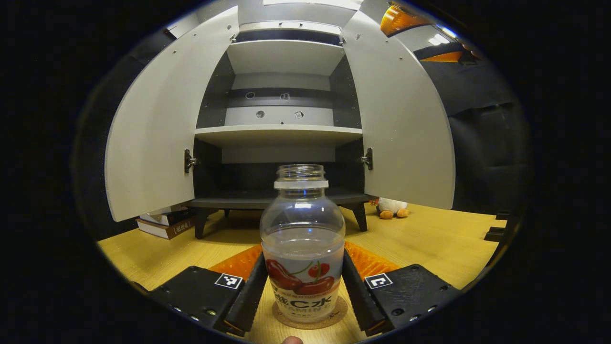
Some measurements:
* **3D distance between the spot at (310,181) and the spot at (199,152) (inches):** 15.7
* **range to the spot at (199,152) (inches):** 13.6
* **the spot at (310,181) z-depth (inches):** 4.0
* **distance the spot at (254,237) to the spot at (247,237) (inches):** 0.9
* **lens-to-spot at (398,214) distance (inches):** 19.2
